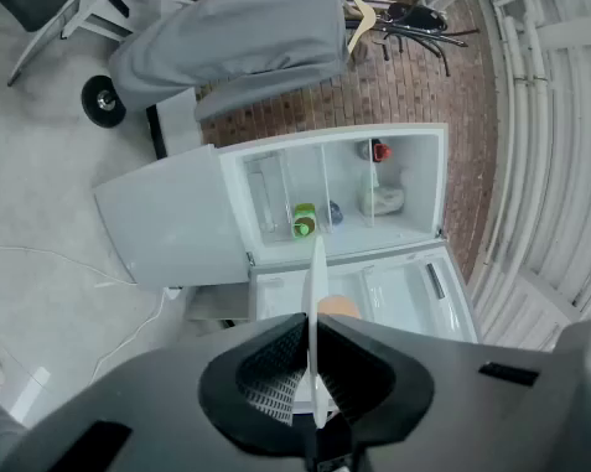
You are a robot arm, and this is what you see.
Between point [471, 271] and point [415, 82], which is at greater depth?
point [471, 271]
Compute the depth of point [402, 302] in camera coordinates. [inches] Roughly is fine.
21
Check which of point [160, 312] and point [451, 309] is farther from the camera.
point [160, 312]
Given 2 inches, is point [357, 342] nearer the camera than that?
no
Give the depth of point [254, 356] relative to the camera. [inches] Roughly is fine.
3
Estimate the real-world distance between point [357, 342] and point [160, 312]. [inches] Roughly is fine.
48
